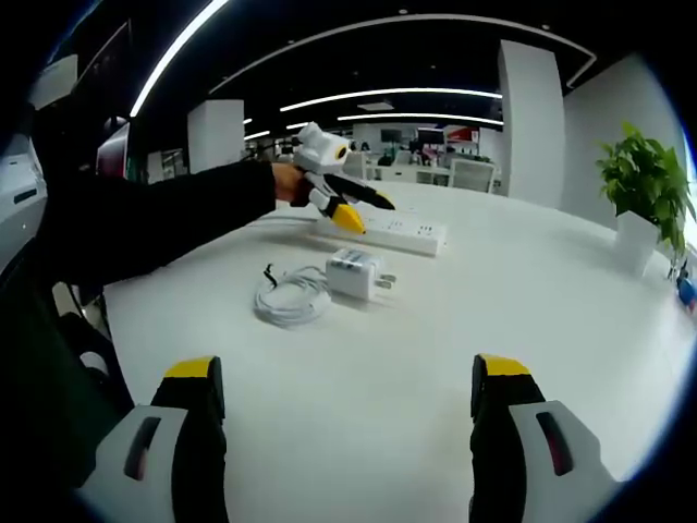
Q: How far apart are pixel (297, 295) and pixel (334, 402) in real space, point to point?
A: Estimated: 129 millimeters.
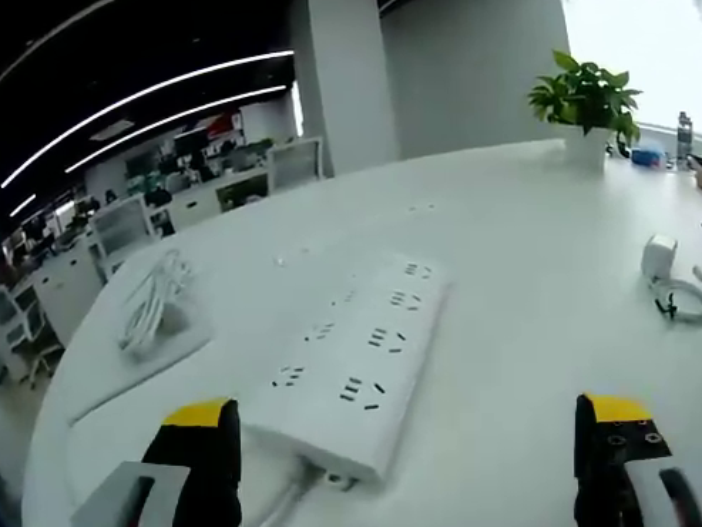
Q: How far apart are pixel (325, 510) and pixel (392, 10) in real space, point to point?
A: Estimated: 4143 millimeters.
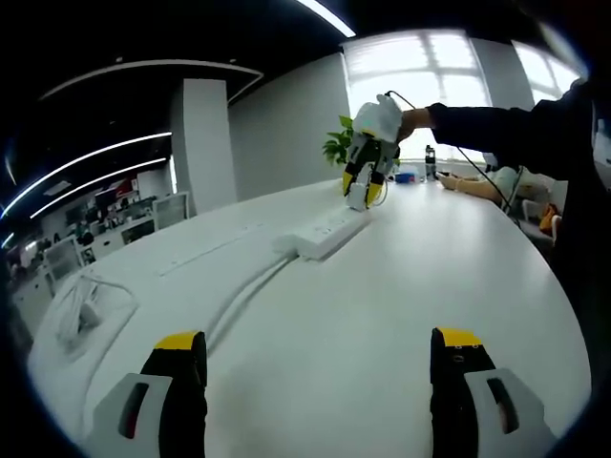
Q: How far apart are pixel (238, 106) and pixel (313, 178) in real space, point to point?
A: Estimated: 2156 millimeters.
